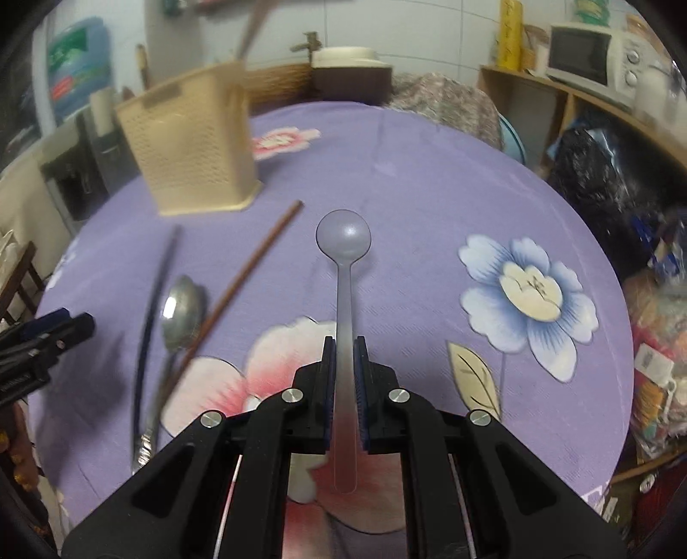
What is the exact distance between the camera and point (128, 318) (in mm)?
165

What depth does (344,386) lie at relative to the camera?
0.130 m

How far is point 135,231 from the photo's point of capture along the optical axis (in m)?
0.249

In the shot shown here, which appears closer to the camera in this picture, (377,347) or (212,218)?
(377,347)

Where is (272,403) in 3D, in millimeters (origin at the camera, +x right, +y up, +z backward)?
(-22, -39, -73)

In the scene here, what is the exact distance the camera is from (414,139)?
1.247 feet

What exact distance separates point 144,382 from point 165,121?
22.5 cm

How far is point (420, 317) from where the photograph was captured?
16.4 centimetres

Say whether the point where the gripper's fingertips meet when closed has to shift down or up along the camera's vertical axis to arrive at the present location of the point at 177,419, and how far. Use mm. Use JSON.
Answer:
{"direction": "down", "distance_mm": 48}

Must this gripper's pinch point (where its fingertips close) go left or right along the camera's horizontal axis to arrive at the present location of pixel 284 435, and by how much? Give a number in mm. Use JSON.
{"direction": "left", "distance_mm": 18}

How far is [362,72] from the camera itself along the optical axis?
543 mm

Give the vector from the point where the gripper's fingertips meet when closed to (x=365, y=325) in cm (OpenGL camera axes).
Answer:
(1.3, 0.7, -3.4)

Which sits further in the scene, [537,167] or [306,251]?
[537,167]

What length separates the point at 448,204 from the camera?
0.828ft

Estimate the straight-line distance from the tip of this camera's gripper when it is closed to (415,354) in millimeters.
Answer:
46

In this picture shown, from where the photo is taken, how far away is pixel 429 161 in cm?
32.1

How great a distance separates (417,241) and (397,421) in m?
0.167

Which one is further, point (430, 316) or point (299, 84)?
point (299, 84)

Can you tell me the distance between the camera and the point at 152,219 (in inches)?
10.31

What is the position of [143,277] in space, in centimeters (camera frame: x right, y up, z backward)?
(-18.8, 0.0, -19.5)

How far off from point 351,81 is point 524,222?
60.1 cm

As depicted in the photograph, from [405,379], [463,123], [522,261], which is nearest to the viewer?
[405,379]

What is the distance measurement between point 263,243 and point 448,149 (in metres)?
0.322

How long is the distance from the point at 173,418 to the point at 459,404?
166mm

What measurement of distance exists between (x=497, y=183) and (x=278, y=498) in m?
0.366

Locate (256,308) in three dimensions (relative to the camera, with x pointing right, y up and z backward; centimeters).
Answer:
(-5.9, -2.1, -17.3)

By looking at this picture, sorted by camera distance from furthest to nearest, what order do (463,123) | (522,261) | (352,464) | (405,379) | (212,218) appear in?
(463,123) → (212,218) → (522,261) → (405,379) → (352,464)
